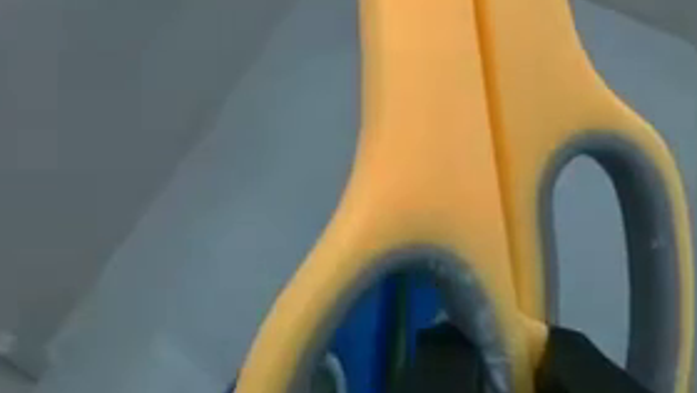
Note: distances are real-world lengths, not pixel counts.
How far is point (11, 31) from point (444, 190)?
10.1cm

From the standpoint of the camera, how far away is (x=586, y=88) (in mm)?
107

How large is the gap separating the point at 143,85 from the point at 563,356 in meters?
0.136

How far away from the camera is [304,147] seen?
0.220 meters

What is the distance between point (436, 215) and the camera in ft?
0.304

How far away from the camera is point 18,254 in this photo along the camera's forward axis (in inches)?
7.09

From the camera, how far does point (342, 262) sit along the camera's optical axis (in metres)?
0.089

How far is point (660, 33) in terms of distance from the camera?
0.229 m

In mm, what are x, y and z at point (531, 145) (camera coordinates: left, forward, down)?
(-23, 101, -6)

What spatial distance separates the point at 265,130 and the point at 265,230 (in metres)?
0.030

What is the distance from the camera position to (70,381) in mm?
192

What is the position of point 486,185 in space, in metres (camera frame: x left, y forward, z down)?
(-0.017, 0.096, -0.001)

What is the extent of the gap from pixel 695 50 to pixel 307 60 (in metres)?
0.110

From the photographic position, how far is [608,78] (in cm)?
22.5

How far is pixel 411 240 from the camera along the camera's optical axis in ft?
0.299

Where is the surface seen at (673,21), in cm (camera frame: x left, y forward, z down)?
(-9.2, 22.3, -5.0)

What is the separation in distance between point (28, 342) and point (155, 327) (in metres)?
0.028
